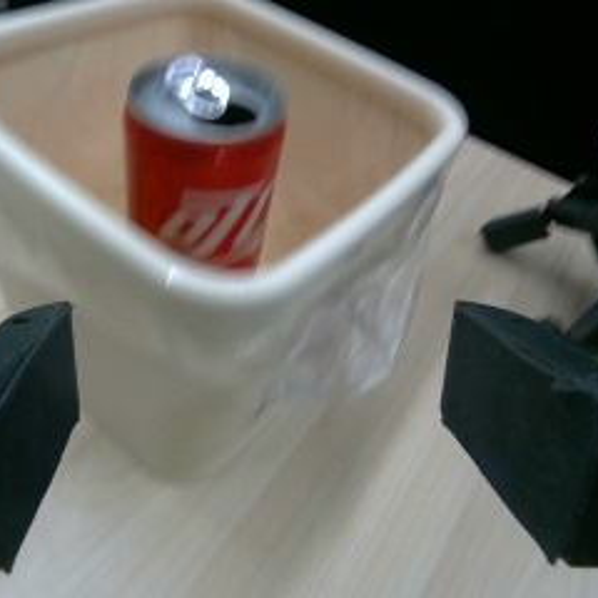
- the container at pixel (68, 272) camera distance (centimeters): 16.9
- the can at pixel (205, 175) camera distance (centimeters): 17.9
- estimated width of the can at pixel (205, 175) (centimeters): 5.2
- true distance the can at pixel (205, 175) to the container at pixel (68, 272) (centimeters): 5.4
